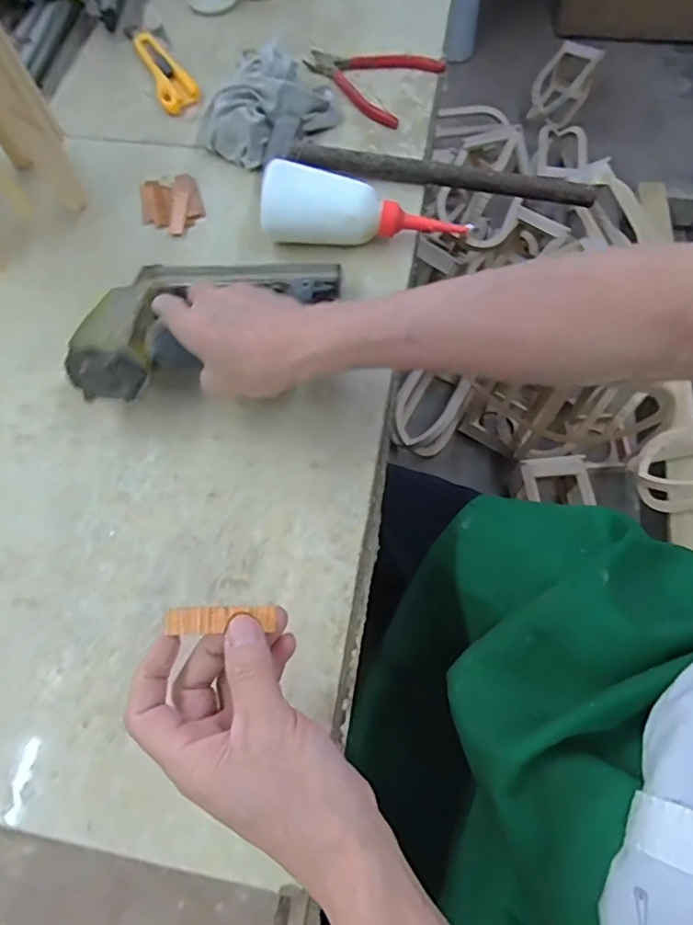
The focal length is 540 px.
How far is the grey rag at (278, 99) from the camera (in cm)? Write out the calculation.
Edges: (294, 60), (218, 156)
Physical span across the view ≈ 12.4 cm
Span in the image = sqrt((294 - 218)^2 + (156 - 60)^2) = 122 px
Distance from the camera = focal length * physical span / span in the image = 540 * 12.4 / 122 = 54.9 cm
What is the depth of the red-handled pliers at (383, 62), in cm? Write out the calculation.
Edges: (303, 63), (445, 63)
Physical span across the view ≈ 15.3 cm
Span in the image = 445 - 303 = 142 px
Distance from the camera = focal length * physical span / span in the image = 540 * 15.3 / 142 = 58.2 cm
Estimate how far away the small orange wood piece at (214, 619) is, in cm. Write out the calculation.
Edges: (164, 622), (279, 619)
Physical span across the view ≈ 5.9 cm
Span in the image = sqrt((279 - 164)^2 + (622 - 619)^2) = 115 px
Distance from the camera = focal length * physical span / span in the image = 540 * 5.9 / 115 = 27.7 cm
